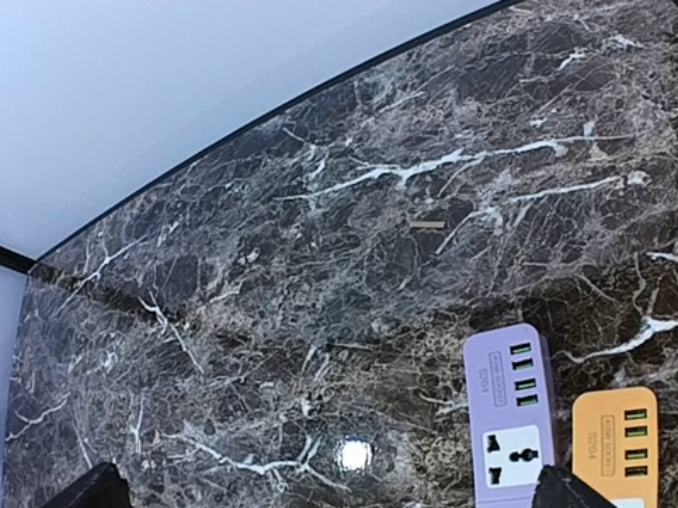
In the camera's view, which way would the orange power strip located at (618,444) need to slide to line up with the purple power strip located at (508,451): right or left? left
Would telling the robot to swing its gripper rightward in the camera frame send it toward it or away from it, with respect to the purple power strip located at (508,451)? toward it
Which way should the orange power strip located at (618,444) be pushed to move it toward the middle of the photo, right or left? left
